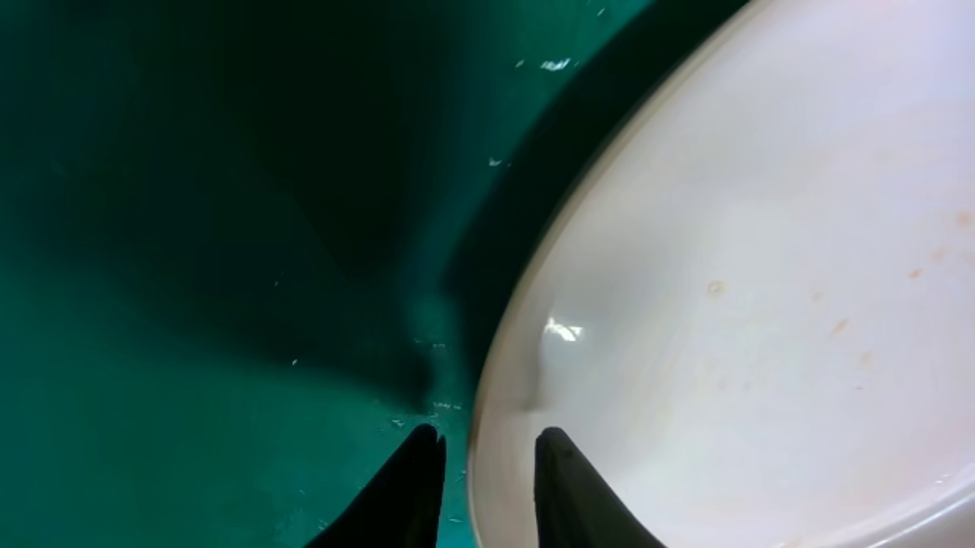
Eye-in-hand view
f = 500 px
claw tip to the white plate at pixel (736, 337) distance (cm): 7
